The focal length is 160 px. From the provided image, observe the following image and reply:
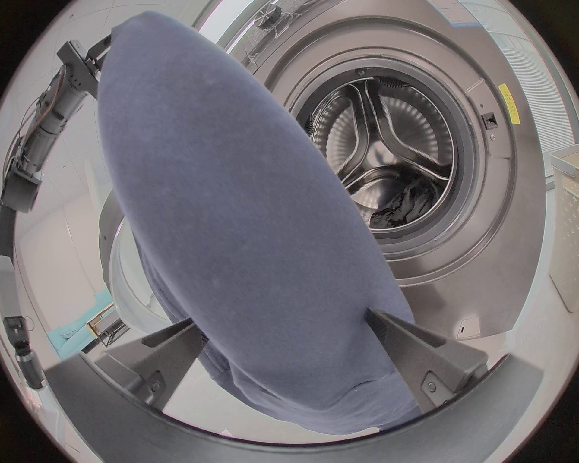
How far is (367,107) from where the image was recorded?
36.3cm

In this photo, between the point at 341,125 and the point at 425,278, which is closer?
the point at 425,278

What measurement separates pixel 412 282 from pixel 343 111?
522mm

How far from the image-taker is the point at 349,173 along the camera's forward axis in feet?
1.630

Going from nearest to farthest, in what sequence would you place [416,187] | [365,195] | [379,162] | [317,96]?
[317,96], [416,187], [379,162], [365,195]

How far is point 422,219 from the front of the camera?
0.784ft

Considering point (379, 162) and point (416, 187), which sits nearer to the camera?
point (416, 187)

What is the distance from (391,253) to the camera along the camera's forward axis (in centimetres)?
24.3

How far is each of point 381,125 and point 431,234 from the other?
357mm

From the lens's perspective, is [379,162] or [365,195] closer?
[379,162]

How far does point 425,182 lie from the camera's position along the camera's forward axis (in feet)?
0.912

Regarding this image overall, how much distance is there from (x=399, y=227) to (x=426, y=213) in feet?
0.193

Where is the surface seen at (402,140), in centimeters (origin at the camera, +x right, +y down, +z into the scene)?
(32.3, -25.9, 35.2)

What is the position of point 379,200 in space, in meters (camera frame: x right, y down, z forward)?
(0.298, -0.099, 0.474)

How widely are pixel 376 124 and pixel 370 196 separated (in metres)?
0.232

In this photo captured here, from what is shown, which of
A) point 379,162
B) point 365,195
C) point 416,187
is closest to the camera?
point 416,187

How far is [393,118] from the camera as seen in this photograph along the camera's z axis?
34.1cm

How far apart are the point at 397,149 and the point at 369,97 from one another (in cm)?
18.0

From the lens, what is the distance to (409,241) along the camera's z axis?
0.219 m

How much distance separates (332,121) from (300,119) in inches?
11.84

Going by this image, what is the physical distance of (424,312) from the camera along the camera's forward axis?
24.1 cm

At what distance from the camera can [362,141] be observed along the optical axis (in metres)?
0.416

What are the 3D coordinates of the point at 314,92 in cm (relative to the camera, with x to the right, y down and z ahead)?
(4.0, -21.9, 19.8)
